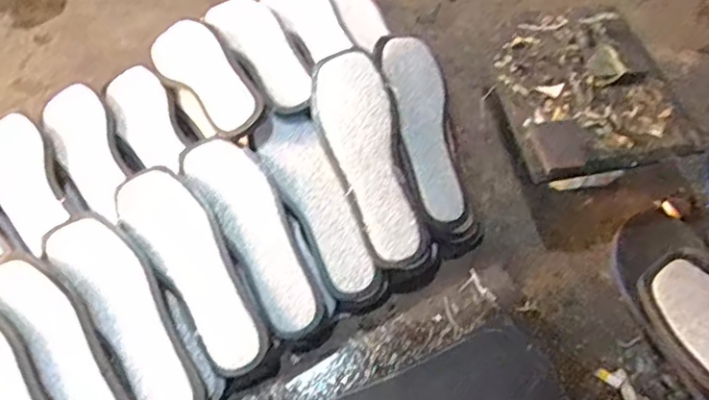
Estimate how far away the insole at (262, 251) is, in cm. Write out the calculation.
Opposite edges: (203, 141), (315, 330)
Physical size ≈ 22.9 cm
Size in the image = √((315 − 203)² + (330 − 141)²) = 220 px
Focal length ≈ 580 px
Distance = focal length × physical size / size in the image = 580 × 22.9 / 220 = 60.4 cm
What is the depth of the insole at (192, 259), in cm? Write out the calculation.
Opposite edges: (133, 175), (259, 363)
Physical size ≈ 22.8 cm
Size in the image = √((259 − 133)² + (363 − 175)²) = 226 px
Distance = focal length × physical size / size in the image = 580 × 22.8 / 226 = 58.5 cm
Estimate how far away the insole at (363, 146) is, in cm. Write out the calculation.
Opposite edges: (329, 57), (417, 259)
Physical size ≈ 23.7 cm
Size in the image = √((417 − 329)² + (259 − 57)²) = 220 px
Distance = focal length × physical size / size in the image = 580 × 23.7 / 220 = 62.5 cm
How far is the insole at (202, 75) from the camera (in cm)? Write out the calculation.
Opposite edges: (167, 28), (244, 132)
Physical size ≈ 15.3 cm
Size in the image = √((244 − 167)² + (132 − 28)²) = 129 px
Distance = focal length × physical size / size in the image = 580 × 15.3 / 129 = 68.8 cm
